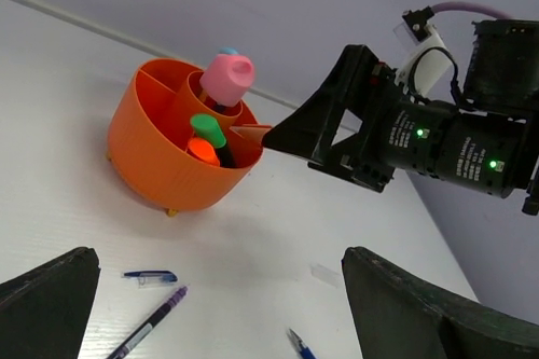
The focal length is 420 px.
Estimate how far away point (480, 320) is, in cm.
7.9
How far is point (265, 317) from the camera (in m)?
0.439
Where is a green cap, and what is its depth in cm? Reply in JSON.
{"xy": [205, 126], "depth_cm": 38.4}
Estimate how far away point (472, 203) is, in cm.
82.5
